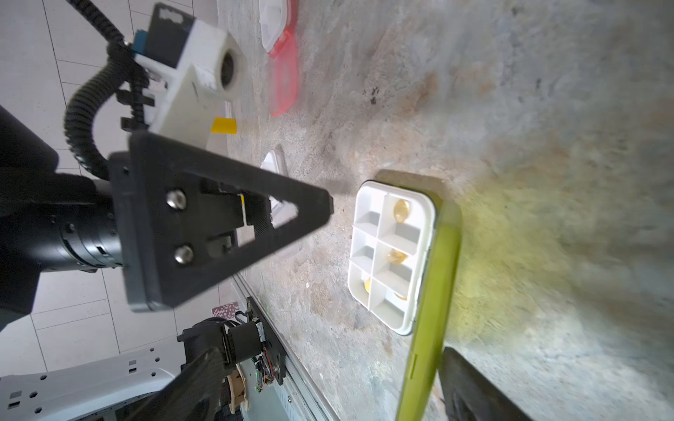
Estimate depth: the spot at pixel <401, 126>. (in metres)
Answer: It's 0.165 metres away.
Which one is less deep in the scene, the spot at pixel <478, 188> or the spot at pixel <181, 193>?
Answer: Closer: the spot at pixel <181, 193>
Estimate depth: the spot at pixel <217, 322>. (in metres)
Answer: About 0.494 metres.
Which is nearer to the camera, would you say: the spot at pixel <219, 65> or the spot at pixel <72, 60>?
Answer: That would be the spot at pixel <219, 65>.
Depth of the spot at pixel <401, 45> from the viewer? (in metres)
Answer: That's 0.158 metres.
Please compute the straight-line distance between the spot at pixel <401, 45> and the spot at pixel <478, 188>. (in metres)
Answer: That's roughly 0.103 metres.
